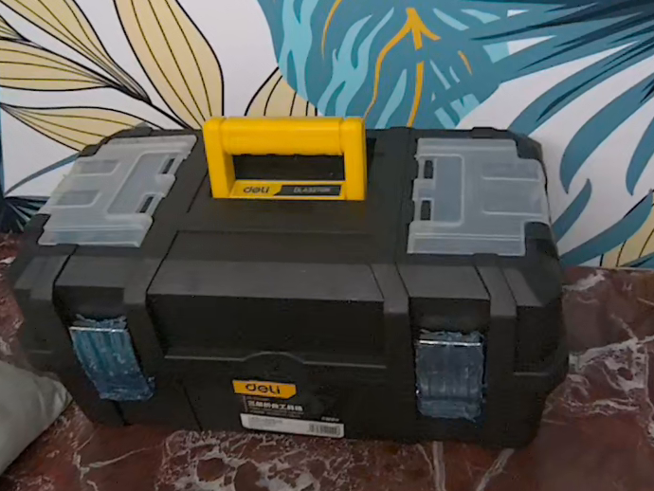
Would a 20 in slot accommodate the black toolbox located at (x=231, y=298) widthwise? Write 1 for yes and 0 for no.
1
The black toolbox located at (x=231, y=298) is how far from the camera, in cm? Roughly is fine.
The camera sees the black toolbox located at (x=231, y=298) at a depth of 44 cm.
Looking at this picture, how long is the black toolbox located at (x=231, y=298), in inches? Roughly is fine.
The longest visible dimension of the black toolbox located at (x=231, y=298) is 15 in.
